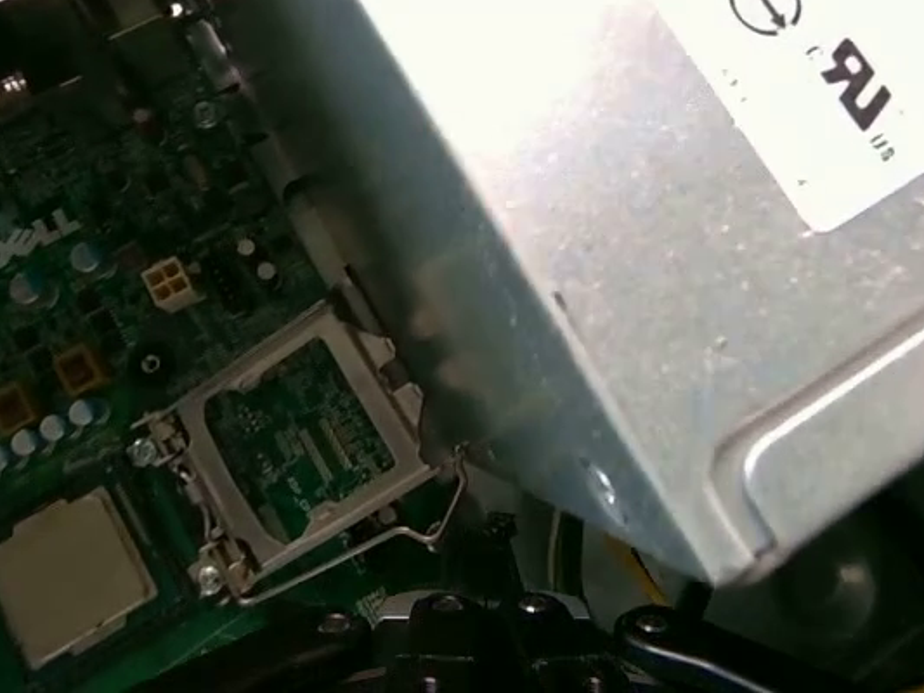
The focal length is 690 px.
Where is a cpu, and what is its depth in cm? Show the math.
Location: (65, 572)
Edges: (3, 609), (135, 543)
Size in the image = sqrt((135 - 3)^2 + (609 - 543)^2) = 148 px
True size ≈ 3.3 cm
Distance = focal length * true size / size in the image = 690 * 3.3 / 148 = 15.4 cm
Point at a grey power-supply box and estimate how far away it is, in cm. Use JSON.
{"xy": [697, 208], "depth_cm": 4.8}
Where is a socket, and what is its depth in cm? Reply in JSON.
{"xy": [300, 442], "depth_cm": 17.9}
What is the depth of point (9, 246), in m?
0.182
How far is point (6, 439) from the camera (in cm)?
17.0
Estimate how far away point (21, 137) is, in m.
0.189
